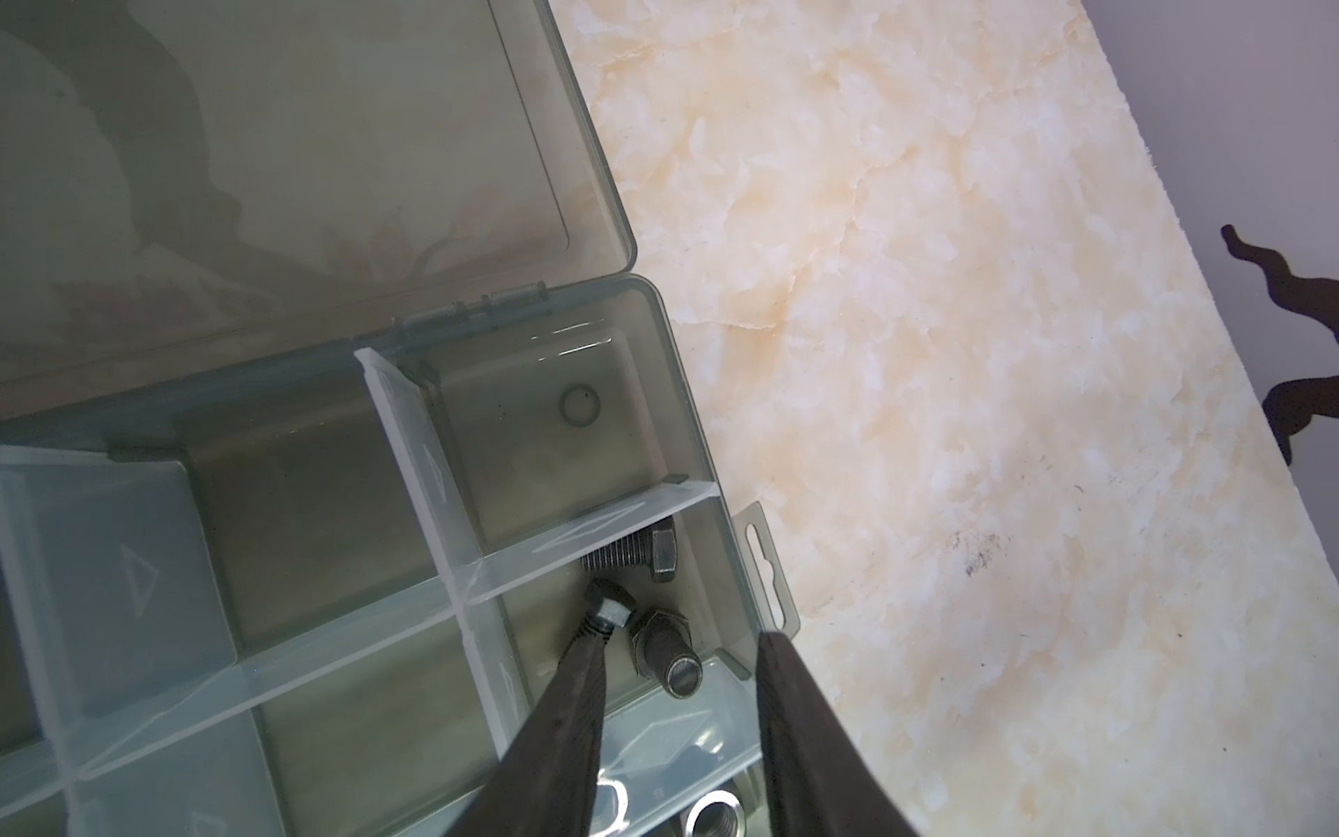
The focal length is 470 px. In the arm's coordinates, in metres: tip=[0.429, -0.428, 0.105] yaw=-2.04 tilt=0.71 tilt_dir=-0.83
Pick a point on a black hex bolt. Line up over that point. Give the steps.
Black hex bolt: at (648, 547)
Where the gripper would land: (613, 599)
Error right in the image ~ 0.012 m
Error up in the image ~ 0.016 m
Image right, in the arm's axes = (cos(yaw), sin(yaw)) = (cos(-2.04), sin(-2.04)) = (-0.452, -0.892)
Image up, in the arm's axes = (-sin(yaw), cos(yaw)) = (0.892, -0.452)
Move = error right * image right + error up * image up = 0.012 * (-0.452, -0.892) + 0.016 * (0.892, -0.452) = (0.009, -0.018) m
New position = tip + move = (0.429, -0.428) + (0.009, -0.018) = (0.438, -0.446) m
Distance to move = sqrt(0.009**2 + (-0.018)**2) = 0.02012 m
Already lined up (within 0.02 m)? 0.02012 >= 0.02, so no
